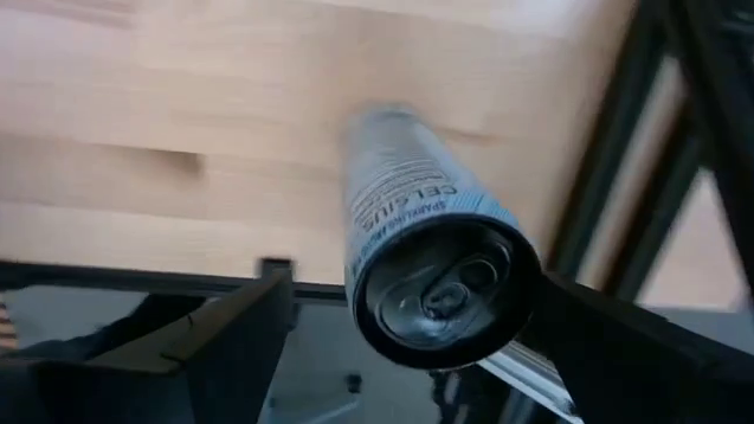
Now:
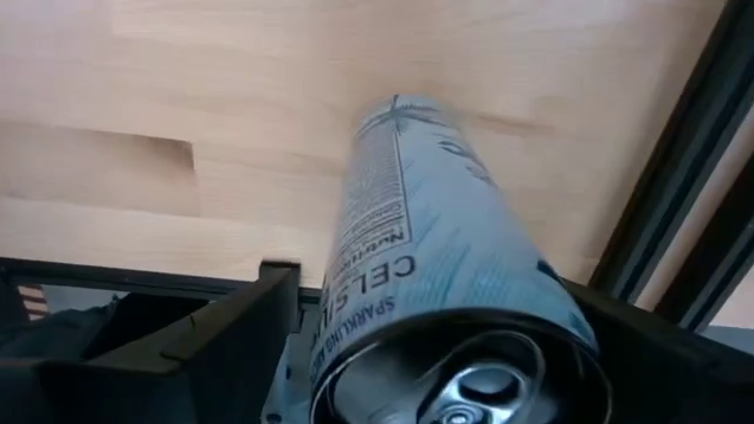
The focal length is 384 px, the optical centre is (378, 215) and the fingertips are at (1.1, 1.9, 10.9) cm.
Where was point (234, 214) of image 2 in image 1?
[239, 217]
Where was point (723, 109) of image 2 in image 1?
[629, 117]
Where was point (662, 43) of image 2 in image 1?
[578, 70]
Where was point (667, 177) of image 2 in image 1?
[594, 172]
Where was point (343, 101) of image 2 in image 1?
[334, 119]
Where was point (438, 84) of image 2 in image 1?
[410, 104]
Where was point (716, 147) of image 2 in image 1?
[628, 146]
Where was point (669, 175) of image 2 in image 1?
[593, 169]
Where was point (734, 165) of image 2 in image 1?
[646, 161]
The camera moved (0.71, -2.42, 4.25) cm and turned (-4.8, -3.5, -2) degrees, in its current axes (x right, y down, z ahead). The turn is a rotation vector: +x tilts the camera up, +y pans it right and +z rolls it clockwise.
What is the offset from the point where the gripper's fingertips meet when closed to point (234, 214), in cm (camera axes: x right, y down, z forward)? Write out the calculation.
In image 1: (239, 217)
Lens distortion: small
With the camera's turn undone = (239, 217) rotated by (4.8, 3.5, 2) degrees = (265, 181)
Parallax in y = 181 - 214 = -33 px
Pixels from centre = 181 - 215 = -34 px
Depth = (focal length * move down - pixels from centre * move ahead) / parallax = (384 * (-2.42) - (-34) * 4.25) / (-33) = (-929.28 - (-144.5)) / (-33) = -784.78 / (-33) = 23.8 cm
Right of the camera = (x - centre x) * depth / focal length = (234 - 378) * 23.8 / 384 = -8.9 cm
Down from the camera = (y - centre y) * depth / focal length = (214 - 215) * 23.8 / 384 = -0.1 cm
From the fingertips = (right, down, depth) - fingertips = (-8.9, -0.1, 23.8) - (1.1, 1.9, 10.9) = (-10.0, -2.0, 12.9) cm
Between the fingers? no
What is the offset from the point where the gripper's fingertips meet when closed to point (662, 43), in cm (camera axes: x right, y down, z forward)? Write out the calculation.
In image 1: (578, 70)
Lens distortion: small
With the camera's turn undone = (578, 70) rotated by (4.8, 3.5, 2) degrees = (623, 34)
Parallax in x = 623 - 662 = -39 px
Pixels from centre = 623 - 378 = 245 px
Depth = (focal length * move right - pixels from centre * move ahead) / parallax = (384 * 0.71 - 245 * 4.25) / (-39) = (272.64 - 1041.25) / (-39) = -768.61 / (-39) = 19.7 cm
Right of the camera ~ 14.7 cm
Down from the camera ~ -8.9 cm
From the fingertips = (right, down, depth) - fingertips = (14.7, -8.9, 19.7) - (1.1, 1.9, 10.9) = (13.6, -10.8, 8.8) cm
Between the fingers? no
